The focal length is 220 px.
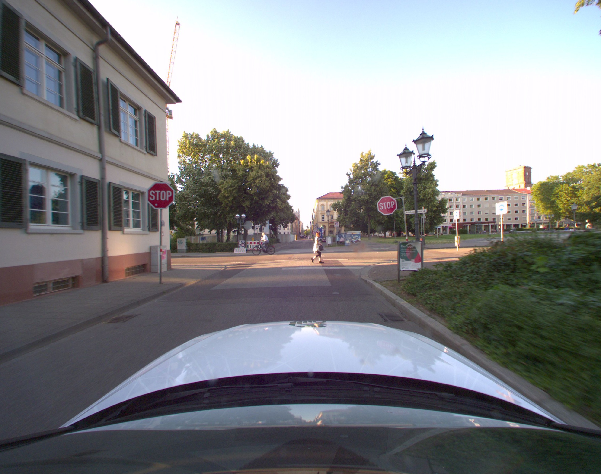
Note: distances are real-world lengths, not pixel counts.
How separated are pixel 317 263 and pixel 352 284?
520 centimetres

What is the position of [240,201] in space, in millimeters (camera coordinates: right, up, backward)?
(-7154, 3780, -24978)

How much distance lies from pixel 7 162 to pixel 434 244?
28.6 metres

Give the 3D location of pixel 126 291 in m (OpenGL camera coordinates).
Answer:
(-4.98, -1.54, -6.30)

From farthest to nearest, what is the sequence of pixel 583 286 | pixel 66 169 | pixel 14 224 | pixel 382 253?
pixel 382 253, pixel 66 169, pixel 14 224, pixel 583 286

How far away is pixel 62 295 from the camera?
229 inches

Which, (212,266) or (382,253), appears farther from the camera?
(382,253)

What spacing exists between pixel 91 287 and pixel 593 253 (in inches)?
452

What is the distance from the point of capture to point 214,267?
11980 mm

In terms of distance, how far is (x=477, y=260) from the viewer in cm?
493

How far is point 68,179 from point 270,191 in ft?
66.6

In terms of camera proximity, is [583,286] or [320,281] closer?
[583,286]

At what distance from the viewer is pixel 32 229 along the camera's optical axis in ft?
18.1

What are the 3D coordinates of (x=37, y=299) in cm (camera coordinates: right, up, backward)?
(-642, -152, -540)

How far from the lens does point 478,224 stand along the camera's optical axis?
79492 mm

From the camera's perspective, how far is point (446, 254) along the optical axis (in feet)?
47.8

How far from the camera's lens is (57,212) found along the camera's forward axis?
6247mm

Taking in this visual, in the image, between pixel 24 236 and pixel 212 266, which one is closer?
pixel 24 236

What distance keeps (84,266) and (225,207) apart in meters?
18.9

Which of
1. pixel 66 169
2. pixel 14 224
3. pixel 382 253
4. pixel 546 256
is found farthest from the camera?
pixel 382 253

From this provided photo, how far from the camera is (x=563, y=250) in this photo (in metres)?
4.00

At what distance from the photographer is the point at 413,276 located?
19.0 feet

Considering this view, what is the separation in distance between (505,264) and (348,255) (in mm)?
11050
